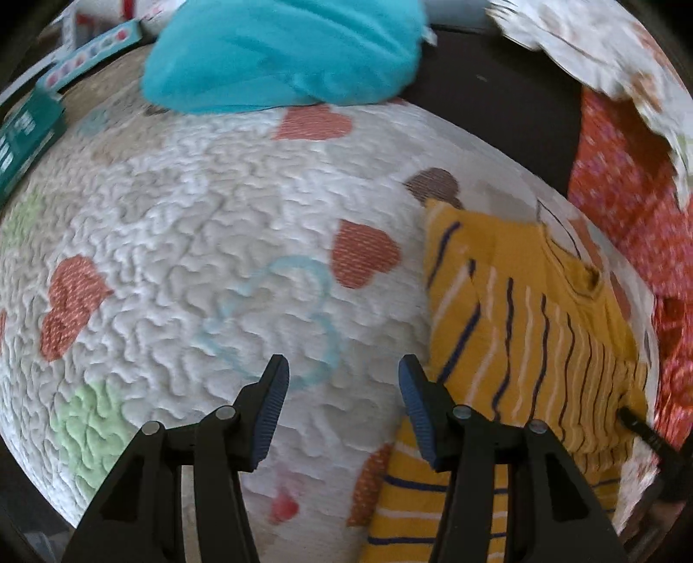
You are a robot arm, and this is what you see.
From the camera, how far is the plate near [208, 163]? No plate in view
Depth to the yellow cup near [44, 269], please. No yellow cup in this image
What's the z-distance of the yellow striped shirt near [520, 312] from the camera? Approx. 17.5cm
